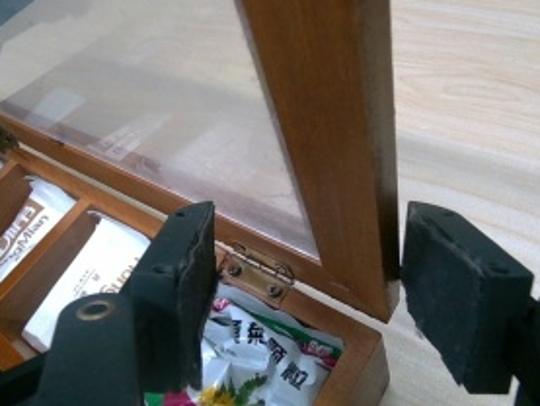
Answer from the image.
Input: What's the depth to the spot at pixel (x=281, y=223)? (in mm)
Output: 95 mm.
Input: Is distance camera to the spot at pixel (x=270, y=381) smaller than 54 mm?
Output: No.
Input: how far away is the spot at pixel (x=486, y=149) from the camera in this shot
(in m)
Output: 0.199 m.
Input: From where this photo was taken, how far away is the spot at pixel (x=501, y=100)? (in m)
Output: 0.213 m.
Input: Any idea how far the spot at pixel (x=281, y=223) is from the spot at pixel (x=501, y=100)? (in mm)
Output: 175 mm.
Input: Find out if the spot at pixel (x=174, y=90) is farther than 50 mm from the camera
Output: Yes.
